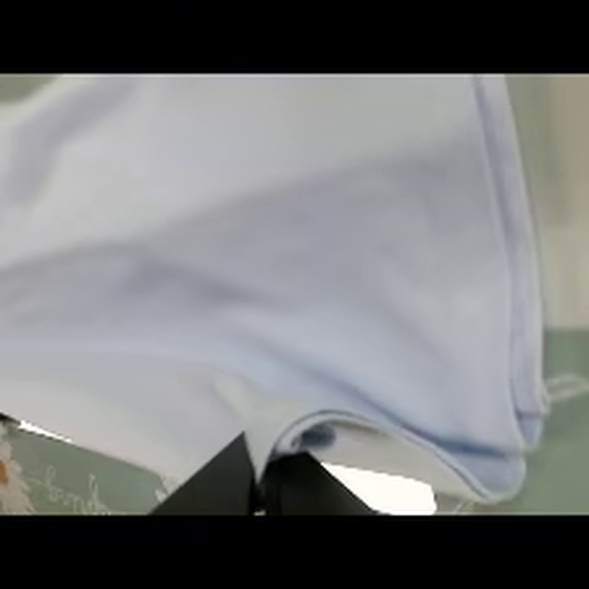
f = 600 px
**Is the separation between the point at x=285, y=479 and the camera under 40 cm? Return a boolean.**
True

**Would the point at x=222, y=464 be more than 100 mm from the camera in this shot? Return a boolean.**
True

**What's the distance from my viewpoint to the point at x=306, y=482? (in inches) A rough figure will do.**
Roughly 6 in from the viewpoint.

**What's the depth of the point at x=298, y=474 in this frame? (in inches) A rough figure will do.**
The camera is 6 in from the point at x=298, y=474.

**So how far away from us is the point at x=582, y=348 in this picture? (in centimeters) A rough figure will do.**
Maybe 19 cm.

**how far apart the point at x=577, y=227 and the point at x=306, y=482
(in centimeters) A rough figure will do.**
Straight line: 11 cm.

